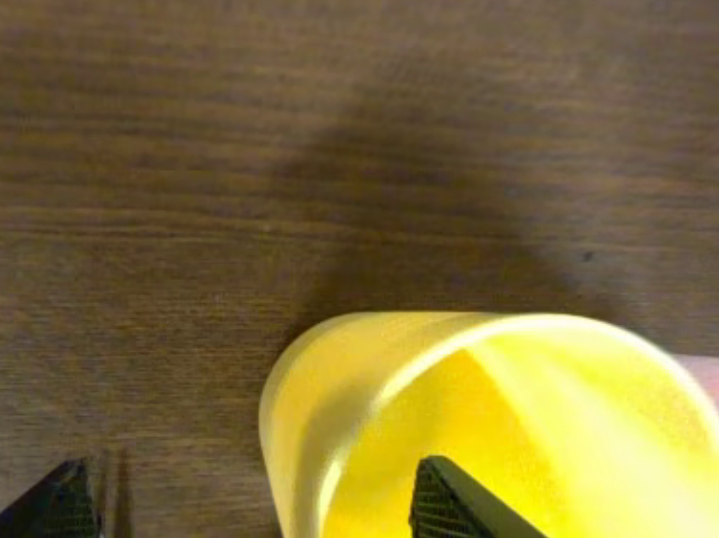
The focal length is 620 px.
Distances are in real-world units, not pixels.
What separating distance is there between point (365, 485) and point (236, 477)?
3.6 cm

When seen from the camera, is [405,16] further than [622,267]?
No

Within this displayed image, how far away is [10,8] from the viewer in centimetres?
14.5

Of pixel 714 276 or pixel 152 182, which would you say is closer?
pixel 152 182

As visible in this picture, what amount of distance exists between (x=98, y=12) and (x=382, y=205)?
0.092m

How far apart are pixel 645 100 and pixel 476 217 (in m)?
0.068

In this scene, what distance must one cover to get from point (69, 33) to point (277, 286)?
0.086 m

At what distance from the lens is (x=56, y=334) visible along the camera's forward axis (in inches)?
6.01

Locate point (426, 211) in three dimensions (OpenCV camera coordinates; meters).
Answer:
(0.019, -0.017, 0.186)

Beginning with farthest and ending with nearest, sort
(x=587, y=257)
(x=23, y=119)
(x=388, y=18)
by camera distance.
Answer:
1. (x=587, y=257)
2. (x=388, y=18)
3. (x=23, y=119)

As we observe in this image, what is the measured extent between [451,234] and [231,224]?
2.57 inches

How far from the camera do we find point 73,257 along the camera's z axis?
15.3 centimetres

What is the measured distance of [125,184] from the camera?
6.17 inches

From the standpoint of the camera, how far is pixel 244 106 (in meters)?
0.167

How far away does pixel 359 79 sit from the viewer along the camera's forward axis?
177 mm

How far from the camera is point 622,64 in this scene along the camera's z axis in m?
0.206

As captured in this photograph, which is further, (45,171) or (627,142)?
(627,142)

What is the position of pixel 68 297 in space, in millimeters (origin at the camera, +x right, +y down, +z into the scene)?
(-76, 8, 153)

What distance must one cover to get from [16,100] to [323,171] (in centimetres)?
8.3

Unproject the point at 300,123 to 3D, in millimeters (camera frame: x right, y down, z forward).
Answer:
(-17, -40, 172)

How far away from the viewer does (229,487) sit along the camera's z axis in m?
0.170

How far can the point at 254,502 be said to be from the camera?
0.173 meters

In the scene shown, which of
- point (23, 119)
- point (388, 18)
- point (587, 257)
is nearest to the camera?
point (23, 119)
